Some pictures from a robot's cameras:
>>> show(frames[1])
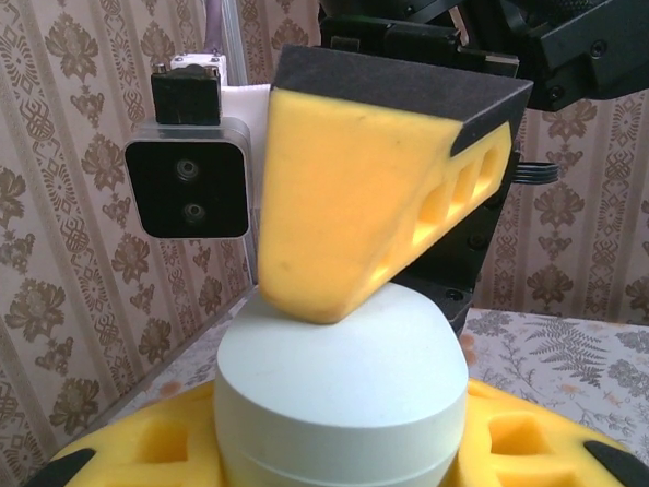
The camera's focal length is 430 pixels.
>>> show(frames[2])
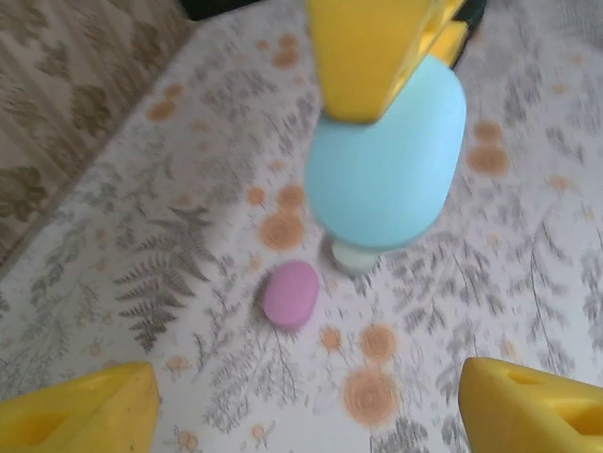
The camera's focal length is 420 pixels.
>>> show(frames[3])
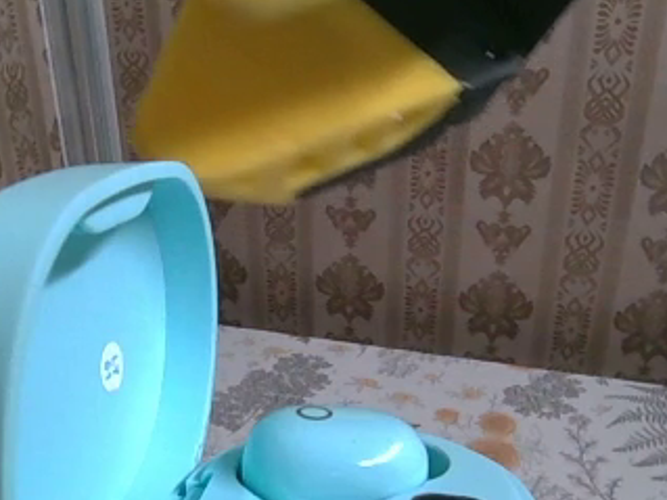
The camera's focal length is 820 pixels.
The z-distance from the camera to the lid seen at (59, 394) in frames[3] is 73 mm.
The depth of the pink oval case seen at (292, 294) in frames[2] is 346 mm.
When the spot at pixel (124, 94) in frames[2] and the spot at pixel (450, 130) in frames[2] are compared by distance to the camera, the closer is the spot at pixel (450, 130) in frames[2].
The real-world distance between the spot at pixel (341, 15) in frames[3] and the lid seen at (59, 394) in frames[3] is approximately 104 mm.
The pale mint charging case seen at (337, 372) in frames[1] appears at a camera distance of 58 mm.
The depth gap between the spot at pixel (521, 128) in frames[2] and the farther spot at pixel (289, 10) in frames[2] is 206 mm.
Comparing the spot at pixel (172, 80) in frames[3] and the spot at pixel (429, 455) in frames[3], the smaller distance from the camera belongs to the spot at pixel (429, 455) in frames[3].
